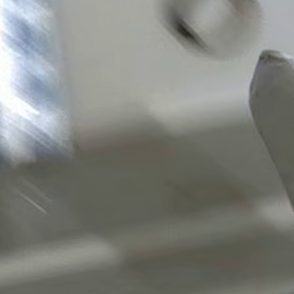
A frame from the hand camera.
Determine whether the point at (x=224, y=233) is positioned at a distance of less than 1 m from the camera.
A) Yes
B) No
A)

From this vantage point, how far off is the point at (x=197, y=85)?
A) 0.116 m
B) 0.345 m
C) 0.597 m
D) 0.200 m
C)

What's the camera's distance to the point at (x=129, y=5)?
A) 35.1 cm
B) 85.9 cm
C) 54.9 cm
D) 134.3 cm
C)

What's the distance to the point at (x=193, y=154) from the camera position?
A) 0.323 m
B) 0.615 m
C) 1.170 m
B)

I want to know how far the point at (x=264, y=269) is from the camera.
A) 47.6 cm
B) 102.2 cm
A)

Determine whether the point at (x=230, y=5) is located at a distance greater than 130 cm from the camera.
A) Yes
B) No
B)

